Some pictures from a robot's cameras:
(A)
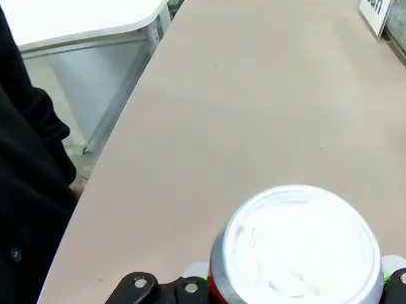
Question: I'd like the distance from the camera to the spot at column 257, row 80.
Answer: Approximately 0.403 m.

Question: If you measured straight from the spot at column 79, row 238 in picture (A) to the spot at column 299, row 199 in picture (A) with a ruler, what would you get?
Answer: Approximately 0.215 m.

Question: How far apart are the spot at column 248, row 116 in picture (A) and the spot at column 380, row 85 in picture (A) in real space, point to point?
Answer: Approximately 0.151 m.

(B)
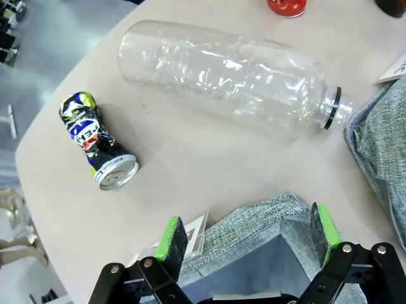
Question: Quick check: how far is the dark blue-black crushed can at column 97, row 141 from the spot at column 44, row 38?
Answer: Approximately 2.600 m.

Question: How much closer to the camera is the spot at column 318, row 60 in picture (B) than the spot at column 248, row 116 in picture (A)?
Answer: 0.127 m.

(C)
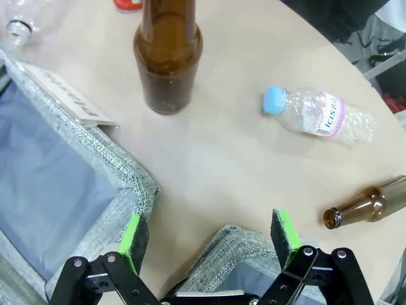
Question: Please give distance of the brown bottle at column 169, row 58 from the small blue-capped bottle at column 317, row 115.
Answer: Approximately 0.178 m.

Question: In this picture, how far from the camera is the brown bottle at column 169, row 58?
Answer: Approximately 0.151 m.

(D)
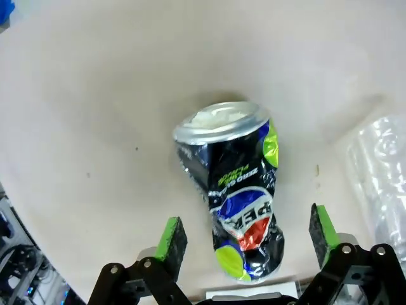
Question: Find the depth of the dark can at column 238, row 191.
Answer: Approximately 0.127 m.

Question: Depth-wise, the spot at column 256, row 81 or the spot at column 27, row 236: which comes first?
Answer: The spot at column 256, row 81.

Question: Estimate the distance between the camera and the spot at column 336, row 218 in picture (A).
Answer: Approximately 0.103 m.

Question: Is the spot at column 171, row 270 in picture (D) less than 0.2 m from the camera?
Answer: Yes.

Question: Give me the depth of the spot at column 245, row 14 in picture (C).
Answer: Approximately 0.296 m.

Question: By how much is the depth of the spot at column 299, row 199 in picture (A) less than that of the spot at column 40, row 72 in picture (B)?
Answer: 1.656 m.

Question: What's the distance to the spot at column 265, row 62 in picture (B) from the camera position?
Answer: Approximately 0.163 m.

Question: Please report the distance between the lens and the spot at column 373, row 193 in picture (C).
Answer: Approximately 0.253 m.

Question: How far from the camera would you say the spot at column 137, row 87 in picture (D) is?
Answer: Approximately 0.150 m.

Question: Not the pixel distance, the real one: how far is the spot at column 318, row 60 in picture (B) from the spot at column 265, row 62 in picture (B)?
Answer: Approximately 0.115 m.

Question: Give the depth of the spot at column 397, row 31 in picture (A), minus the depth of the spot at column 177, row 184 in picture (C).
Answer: 0.133 m.

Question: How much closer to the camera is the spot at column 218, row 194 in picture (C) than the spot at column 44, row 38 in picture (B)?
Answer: 1.591 m.

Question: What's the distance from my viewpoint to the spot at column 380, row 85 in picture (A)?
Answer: Approximately 0.357 m.

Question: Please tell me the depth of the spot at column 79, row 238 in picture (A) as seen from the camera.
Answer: Approximately 0.273 m.

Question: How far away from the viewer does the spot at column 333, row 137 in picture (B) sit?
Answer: Approximately 0.218 m.

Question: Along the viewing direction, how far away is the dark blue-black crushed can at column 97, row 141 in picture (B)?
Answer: Approximately 0.245 m.

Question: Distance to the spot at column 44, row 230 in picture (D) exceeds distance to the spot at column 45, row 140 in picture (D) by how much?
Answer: Approximately 0.047 m.

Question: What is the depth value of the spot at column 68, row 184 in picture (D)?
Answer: Approximately 0.185 m.

